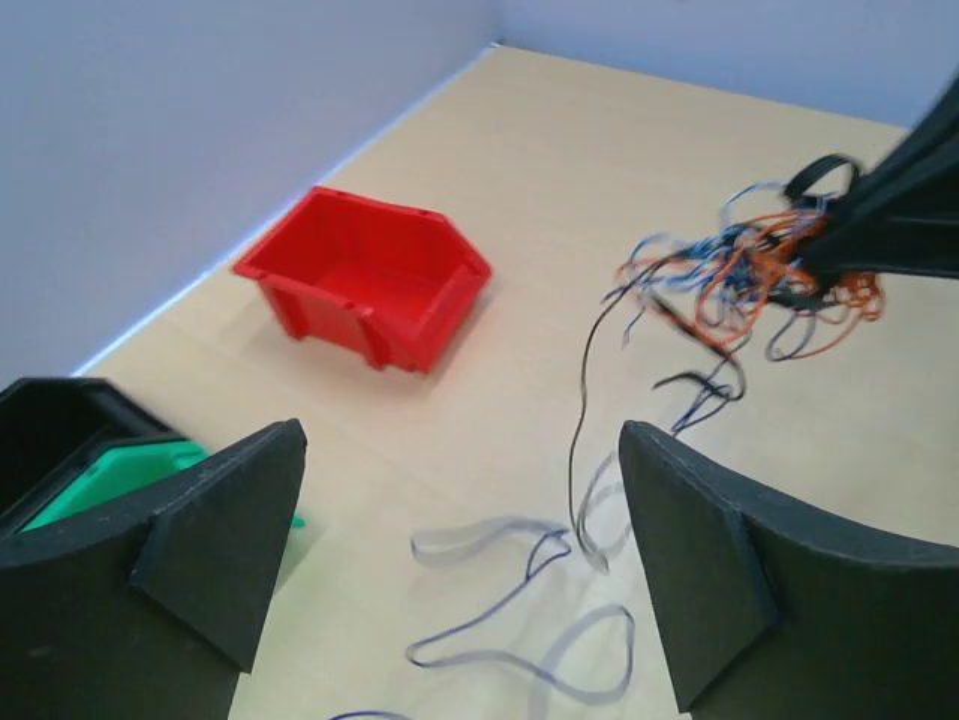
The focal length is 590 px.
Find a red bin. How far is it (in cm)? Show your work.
Position in the image: (378, 278)
Opposite edges: (262, 237), (467, 313)
Apparent span = √((467 − 262)² + (313 − 237)²) = 219 px
Real span ≈ 18.8 cm
Depth = focal length × real span / apparent span = 590 × 18.8 / 219 = 50.6 cm
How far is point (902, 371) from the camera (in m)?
0.435
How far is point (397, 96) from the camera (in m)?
0.732
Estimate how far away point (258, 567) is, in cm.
12.0
